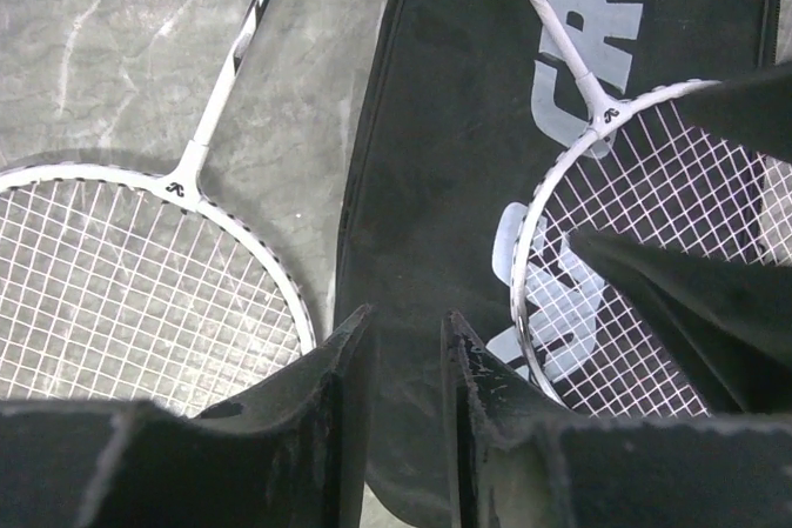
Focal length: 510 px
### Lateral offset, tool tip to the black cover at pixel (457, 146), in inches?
Right: 0.7in.

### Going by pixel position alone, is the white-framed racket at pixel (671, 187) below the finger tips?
No.

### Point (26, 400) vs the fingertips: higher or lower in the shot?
Lower.

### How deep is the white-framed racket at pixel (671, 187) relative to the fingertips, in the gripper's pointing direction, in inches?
4.9in.

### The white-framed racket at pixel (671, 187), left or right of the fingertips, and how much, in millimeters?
Right: 137mm.

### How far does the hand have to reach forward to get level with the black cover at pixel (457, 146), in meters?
0.127m.

